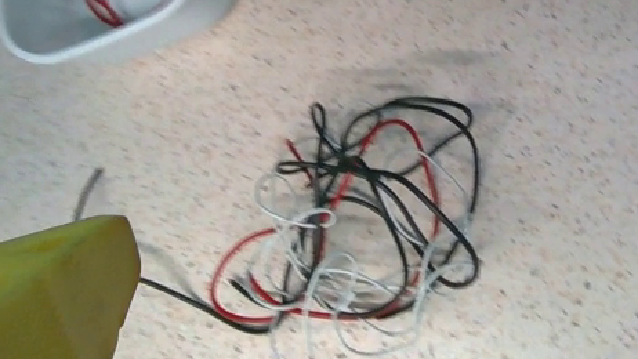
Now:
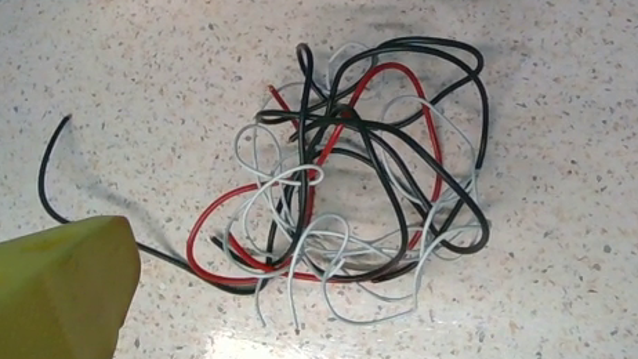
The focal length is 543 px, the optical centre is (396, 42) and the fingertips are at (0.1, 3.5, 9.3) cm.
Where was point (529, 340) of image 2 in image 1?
out of view
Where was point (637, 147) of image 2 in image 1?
[610, 192]
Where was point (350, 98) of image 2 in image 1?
[357, 151]
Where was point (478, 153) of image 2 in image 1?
[471, 199]
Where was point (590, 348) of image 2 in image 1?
out of view
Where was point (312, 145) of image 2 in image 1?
[324, 192]
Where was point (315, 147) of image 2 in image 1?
[327, 194]
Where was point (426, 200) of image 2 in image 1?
[425, 241]
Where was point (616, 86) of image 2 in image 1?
[590, 138]
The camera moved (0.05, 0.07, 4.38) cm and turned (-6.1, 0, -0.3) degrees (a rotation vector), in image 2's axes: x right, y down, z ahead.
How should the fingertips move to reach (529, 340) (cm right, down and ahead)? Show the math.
Match in image 1: out of view, so can't triangulate
Depth ≈ 26.5 cm
Right of the camera ≈ 6.6 cm
Down from the camera ≈ 14.7 cm
From the fingertips = (right, down, depth) - fingertips = (6.6, 14.7, 26.5) - (0.1, 3.5, 9.3) = (6.5, 11.2, 17.2) cm
Between the fingers? no
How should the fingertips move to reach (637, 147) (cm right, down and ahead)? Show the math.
Match in image 1: (610, 192)
Lens distortion: small
Corrected for the turn = (610, 192) rotated by (6.1, 0, 0.3) degrees = (604, 132)
Parallax in x = 604 - 637 = -33 px
Pixels from centre = 604 - 396 = 208 px
Depth = (focal length * move right - pixels from centre * move ahead) / parallax = (543 * 0.05 - 208 * 4.38) / (-33) = (27.15 - 911.04) / (-33) = -883.89 / (-33) = 26.8 cm
Right of the camera = (x - centre x) * depth / focal length = (637 - 396) * 26.8 / 543 = 11.9 cm
Down from the camera = (y - centre y) * depth / focal length = (147 - 42) * 26.8 / 543 = 5.2 cm
From the fingertips = (right, down, depth) - fingertips = (11.9, 5.2, 26.8) - (0.1, 3.5, 9.3) = (11.8, 1.7, 17.5) cm
Between the fingers? no
